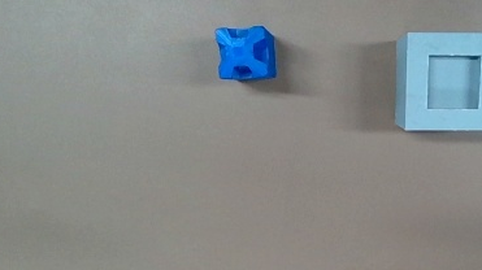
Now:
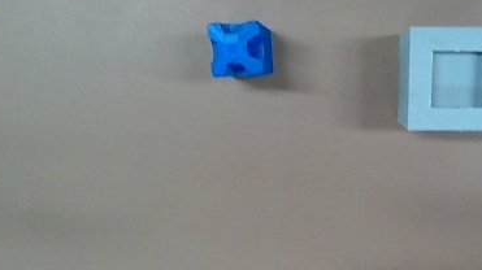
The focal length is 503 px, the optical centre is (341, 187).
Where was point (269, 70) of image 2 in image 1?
[273, 74]
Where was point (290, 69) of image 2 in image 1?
[292, 73]
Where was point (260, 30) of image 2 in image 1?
[265, 35]
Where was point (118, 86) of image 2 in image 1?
[128, 88]
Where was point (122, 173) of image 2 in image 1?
[130, 172]
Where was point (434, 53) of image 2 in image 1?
[430, 58]
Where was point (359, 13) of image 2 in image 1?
[358, 20]
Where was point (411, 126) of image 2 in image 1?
[408, 127]
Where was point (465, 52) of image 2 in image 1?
[459, 56]
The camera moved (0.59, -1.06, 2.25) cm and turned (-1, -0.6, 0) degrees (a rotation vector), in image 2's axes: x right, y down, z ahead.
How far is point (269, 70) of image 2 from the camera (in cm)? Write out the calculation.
Match in image 1: (273, 74)
Lens distortion: small
Corrected for the turn = (273, 74) rotated by (1, 0.6, 0) degrees = (278, 65)
Parallax in x = 278 − 269 = 9 px, too small to triangulate
Depth by eye ≈ 47.4 cm
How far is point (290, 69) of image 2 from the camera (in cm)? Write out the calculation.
Match in image 1: (292, 73)
Lens distortion: small
Corrected for the turn = (292, 73) rotated by (1, 0.6, 0) degrees = (297, 64)
Parallax in x = 297 − 290 = 7 px, too small to triangulate
Depth by eye ≈ 51.1 cm
